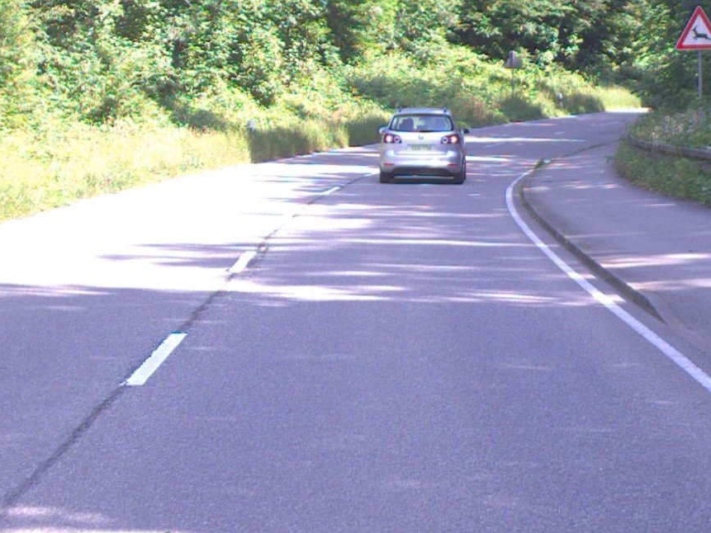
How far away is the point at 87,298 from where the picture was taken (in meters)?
24.3

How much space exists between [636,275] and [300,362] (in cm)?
883

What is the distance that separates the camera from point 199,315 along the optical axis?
22582 mm

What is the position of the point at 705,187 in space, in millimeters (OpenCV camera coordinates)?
(5374, -1205, 43357)

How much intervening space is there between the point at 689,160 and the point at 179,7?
3012cm

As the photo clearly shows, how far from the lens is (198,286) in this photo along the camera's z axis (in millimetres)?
25924

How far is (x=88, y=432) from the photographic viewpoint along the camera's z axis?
14.2 m

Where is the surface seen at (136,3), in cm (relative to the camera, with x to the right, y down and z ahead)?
(-512, -610, 6610)

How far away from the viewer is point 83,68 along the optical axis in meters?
64.9

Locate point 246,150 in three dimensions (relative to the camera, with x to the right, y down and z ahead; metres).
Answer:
(-2.56, -2.72, 66.72)

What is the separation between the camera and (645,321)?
22.5 meters

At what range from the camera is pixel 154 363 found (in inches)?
718

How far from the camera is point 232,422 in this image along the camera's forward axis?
14.8 meters

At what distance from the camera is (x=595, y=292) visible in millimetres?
25724

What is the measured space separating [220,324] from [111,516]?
1047 cm
